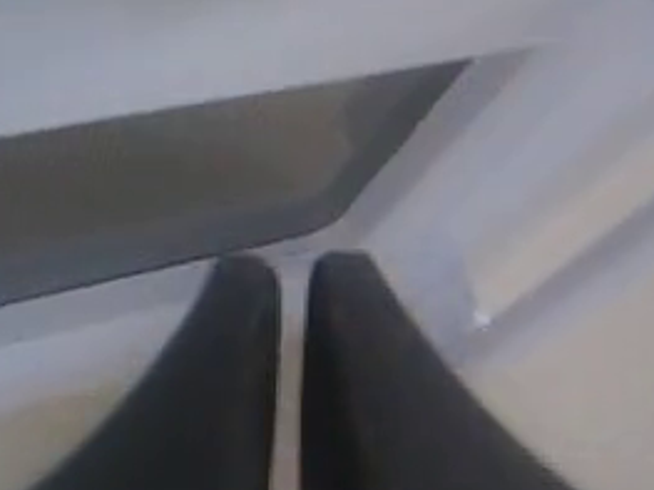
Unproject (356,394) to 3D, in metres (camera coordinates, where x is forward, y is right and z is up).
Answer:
(0.094, 0.002, -0.011)

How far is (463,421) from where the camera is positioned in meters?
0.090

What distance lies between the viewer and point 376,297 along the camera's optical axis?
0.110 m

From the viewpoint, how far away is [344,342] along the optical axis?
0.334 feet

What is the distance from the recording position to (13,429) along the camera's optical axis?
14.48 inches

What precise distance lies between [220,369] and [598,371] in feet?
1.166

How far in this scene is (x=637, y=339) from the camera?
444 millimetres

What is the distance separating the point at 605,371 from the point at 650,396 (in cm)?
1.8

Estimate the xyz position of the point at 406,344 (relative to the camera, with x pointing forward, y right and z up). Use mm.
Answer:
(101, 6, -8)

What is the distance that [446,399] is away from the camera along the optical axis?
0.305ft

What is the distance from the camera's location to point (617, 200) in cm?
45.6

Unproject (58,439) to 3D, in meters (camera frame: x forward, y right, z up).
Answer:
(0.372, -0.079, -0.056)

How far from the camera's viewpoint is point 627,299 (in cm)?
45.0

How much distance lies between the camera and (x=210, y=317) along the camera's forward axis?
0.103m
